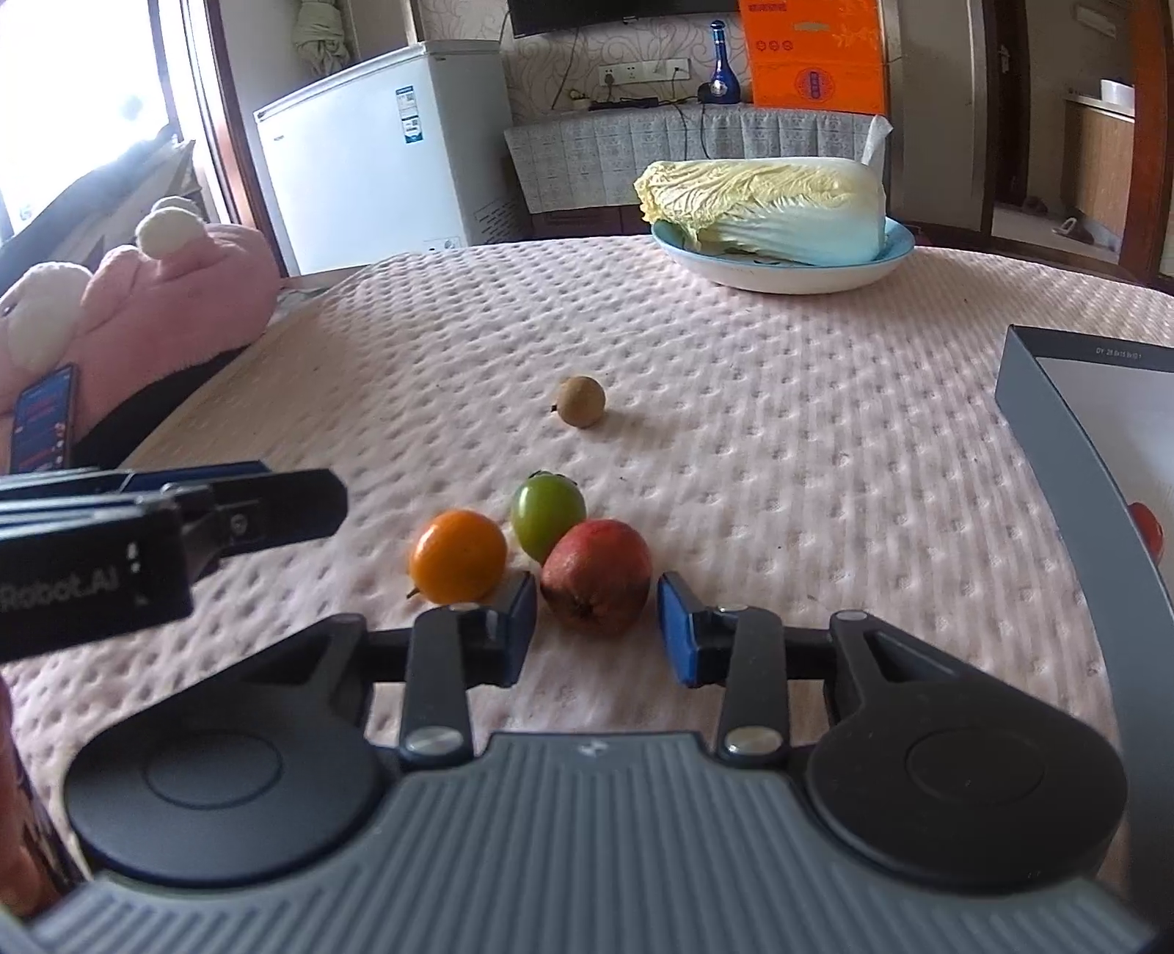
**Question:** If the green fruit @ x=548, y=512 stays put, which way does the pink plush toy go to reach it, right or left?
**Answer:** right

**Question:** would the napa cabbage travel farther from the camera or closer to it on its way to the green fruit @ x=548, y=512?
**Answer:** closer

**Question:** Is the small brown fruit @ x=581, y=402 slimmer than 12 millimeters?
**Answer:** no

**Question:** State which way the napa cabbage must move sideways for it to be horizontally centred in the photo.
**Answer:** left

